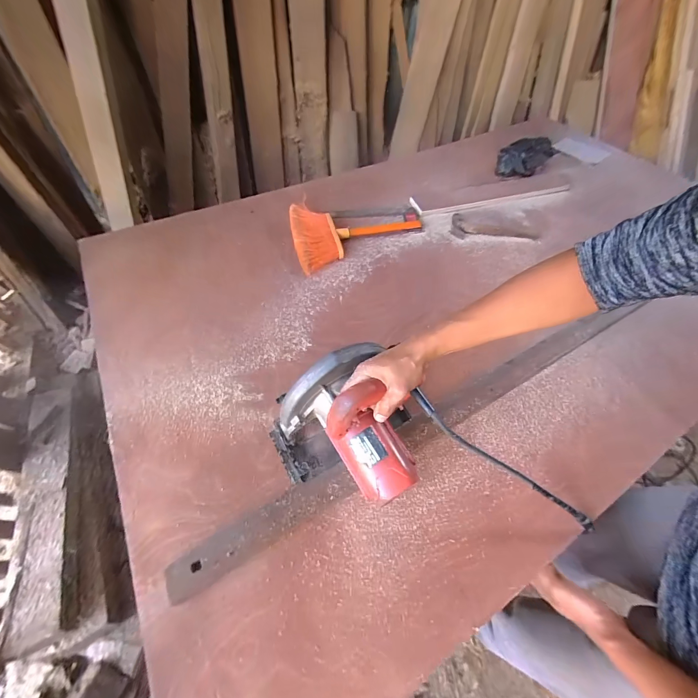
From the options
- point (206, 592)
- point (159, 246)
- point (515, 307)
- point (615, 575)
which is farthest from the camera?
point (159, 246)

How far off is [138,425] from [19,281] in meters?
1.280

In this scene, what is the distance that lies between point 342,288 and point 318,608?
0.644 m

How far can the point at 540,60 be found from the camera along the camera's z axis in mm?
1454

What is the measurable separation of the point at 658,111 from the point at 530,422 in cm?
194.1

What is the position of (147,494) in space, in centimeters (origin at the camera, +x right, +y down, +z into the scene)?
(-33.3, 24.2, 50.8)

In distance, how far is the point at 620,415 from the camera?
0.622m

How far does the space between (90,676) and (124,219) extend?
1617 mm

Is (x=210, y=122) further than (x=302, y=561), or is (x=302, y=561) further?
(x=210, y=122)

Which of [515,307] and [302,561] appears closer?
[515,307]

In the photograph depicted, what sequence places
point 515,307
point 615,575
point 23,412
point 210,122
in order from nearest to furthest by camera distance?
point 515,307, point 615,575, point 23,412, point 210,122

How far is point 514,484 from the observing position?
1.745ft

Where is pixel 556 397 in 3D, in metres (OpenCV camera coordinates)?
(0.430, 0.101, 0.635)

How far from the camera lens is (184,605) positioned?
0.425 metres

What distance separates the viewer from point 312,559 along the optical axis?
0.467 metres

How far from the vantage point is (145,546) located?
46.8 centimetres

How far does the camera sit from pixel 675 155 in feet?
5.353

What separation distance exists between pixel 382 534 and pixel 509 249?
83.0 cm

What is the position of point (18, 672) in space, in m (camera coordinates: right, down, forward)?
(-0.835, 0.817, 0.774)

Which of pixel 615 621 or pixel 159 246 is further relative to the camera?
pixel 159 246

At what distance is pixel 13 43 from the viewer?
1.095m

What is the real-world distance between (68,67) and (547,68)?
206.7cm

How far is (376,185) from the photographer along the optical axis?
1123 mm
